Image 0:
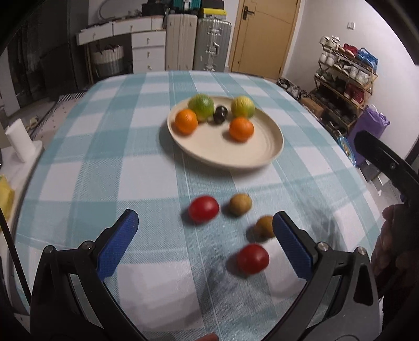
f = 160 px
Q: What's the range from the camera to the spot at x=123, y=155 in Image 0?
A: 23.8 cm
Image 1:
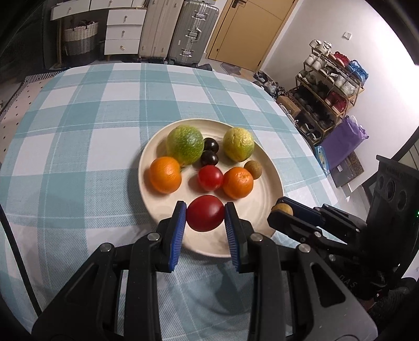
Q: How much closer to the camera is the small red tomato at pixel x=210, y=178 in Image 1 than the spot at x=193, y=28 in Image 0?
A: 102.6 cm
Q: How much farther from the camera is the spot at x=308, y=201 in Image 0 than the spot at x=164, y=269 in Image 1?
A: 15.4 cm
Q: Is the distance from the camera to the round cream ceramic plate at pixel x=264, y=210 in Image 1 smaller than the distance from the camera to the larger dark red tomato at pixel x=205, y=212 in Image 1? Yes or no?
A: no
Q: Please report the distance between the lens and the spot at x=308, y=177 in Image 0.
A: 25.3 cm
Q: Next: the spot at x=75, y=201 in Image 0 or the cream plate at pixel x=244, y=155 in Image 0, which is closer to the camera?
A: the spot at x=75, y=201 in Image 0
